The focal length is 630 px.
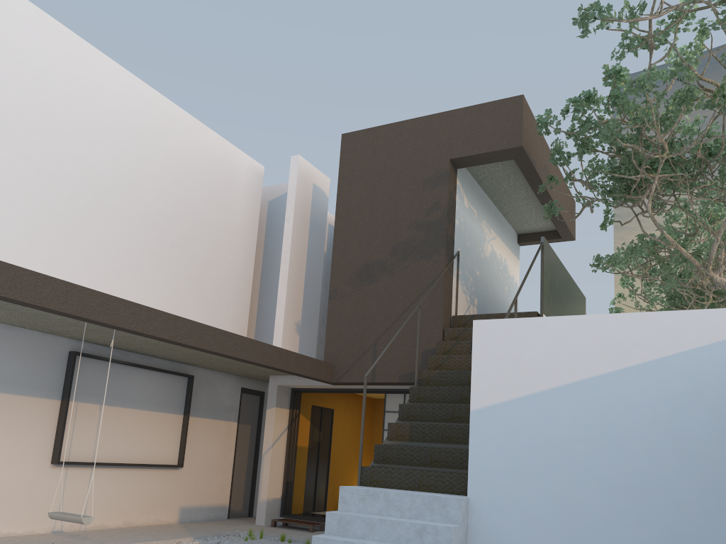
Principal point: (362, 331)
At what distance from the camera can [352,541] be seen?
16.5ft

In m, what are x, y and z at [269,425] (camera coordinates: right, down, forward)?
(-1.40, 1.41, 9.33)

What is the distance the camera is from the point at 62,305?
503cm

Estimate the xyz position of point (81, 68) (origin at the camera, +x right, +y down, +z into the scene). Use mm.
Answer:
(-3399, -3172, 7550)

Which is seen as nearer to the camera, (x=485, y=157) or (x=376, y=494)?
(x=376, y=494)

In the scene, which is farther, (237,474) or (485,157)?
(237,474)

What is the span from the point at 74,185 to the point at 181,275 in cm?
193

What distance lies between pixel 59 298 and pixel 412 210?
4903mm

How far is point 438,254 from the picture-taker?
8216 millimetres

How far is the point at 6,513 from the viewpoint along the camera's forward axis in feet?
21.5

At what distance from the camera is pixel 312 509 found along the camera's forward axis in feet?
33.2

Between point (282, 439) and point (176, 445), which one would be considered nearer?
point (176, 445)

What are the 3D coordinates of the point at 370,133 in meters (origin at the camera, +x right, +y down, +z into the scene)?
(0.11, -2.89, 9.16)

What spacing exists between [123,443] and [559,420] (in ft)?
17.9

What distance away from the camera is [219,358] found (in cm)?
803

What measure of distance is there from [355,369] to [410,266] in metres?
1.56

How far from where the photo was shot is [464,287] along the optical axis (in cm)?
879

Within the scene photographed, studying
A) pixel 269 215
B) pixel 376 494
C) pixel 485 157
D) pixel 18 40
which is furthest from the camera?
pixel 269 215

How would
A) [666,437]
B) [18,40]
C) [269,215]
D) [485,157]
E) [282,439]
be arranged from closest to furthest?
[666,437], [18,40], [485,157], [282,439], [269,215]

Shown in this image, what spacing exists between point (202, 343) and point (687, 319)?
14.5ft

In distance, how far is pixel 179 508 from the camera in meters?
8.69

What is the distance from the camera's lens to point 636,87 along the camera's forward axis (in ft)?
18.7

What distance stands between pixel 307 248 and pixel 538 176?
3.78m
